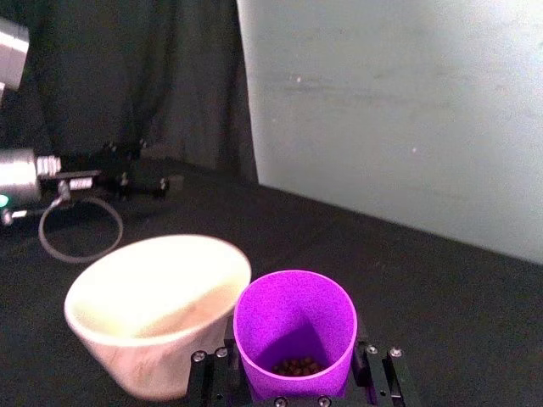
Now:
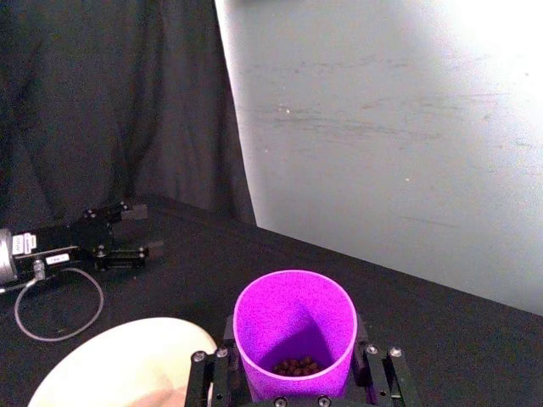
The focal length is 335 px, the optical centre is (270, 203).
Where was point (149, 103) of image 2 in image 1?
[161, 61]
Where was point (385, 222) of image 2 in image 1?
[389, 193]
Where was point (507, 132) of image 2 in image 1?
[518, 103]
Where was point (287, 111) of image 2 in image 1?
[297, 79]
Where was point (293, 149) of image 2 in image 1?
[301, 118]
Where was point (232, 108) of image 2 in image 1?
[243, 73]
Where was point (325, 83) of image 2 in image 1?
[339, 50]
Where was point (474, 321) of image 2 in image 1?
[478, 265]
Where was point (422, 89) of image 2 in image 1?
[437, 58]
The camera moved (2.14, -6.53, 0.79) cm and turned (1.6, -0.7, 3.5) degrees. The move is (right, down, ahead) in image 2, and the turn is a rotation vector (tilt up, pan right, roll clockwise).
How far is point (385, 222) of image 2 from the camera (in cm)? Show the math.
Same point in image 1: (389, 193)
Lens distortion: small
Without the rotation = (389, 193) rotated by (-1.6, 0.7, -3.5) degrees = (393, 195)
Parallax in y = 195 - 222 = -27 px
Pixels from centre = 195 - 203 = -8 px
Depth = (focal length * move down - pixels from centre * move ahead) / parallax = (335 * (-6.53) - (-8) * 0.79) / (-27) = (-2187.55 - (-6.32)) / (-27) = -2181.23 / (-27) = 80.8 cm
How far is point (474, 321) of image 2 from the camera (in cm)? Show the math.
Same point in image 1: (478, 265)
Lens distortion: small
Without the rotation = (478, 265) rotated by (-1.6, 0.7, -3.5) degrees = (489, 262)
Parallax in y = 262 - 321 = -59 px
Pixels from centre = 262 - 203 = 59 px
Depth = (focal length * move down - pixels from centre * move ahead) / parallax = (335 * (-6.53) - 59 * 0.79) / (-59) = (-2187.55 - 46.61) / (-59) = -2234.16 / (-59) = 37.9 cm
